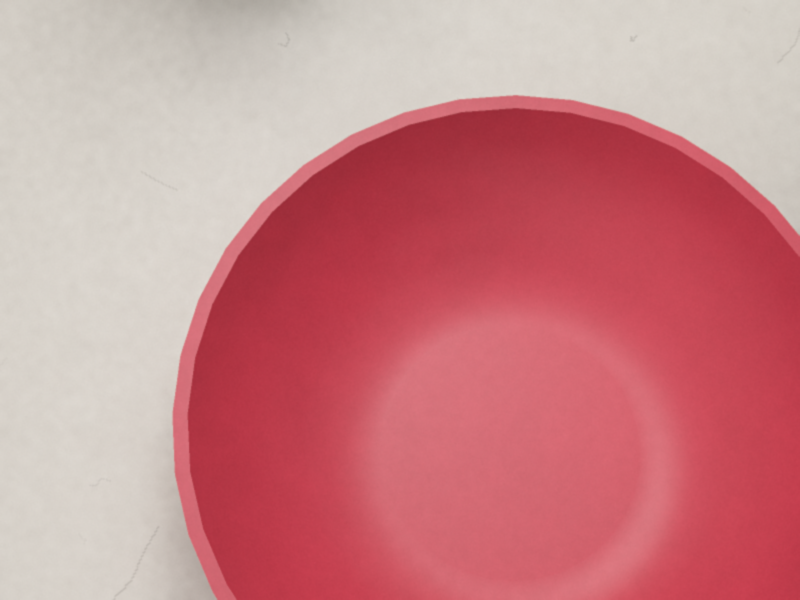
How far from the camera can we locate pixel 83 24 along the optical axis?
359 millimetres

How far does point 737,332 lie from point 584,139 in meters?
0.053

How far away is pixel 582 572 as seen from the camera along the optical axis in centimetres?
31.7

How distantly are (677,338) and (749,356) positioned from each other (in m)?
0.017

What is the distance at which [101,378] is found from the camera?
0.333m

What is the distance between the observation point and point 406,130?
1.027 ft

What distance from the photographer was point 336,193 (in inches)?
12.43

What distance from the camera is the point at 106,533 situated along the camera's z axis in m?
0.322

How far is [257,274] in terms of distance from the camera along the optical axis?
0.310m

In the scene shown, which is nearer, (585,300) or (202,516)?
(202,516)

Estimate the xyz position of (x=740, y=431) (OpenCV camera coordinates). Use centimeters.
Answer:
(7.3, 2.8, 31.8)

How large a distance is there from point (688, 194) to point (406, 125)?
0.204 feet

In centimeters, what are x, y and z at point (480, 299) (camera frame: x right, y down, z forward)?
(1.8, 0.0, 33.5)

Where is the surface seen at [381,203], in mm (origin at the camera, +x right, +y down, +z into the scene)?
(-4, -21, 323)

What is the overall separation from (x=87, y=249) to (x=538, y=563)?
12.5 centimetres

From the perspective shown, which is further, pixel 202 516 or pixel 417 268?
pixel 417 268

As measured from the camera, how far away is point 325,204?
0.316m

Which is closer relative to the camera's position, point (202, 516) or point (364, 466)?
point (202, 516)

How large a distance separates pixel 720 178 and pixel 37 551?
0.545 ft

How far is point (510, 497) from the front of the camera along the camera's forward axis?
12.67 inches
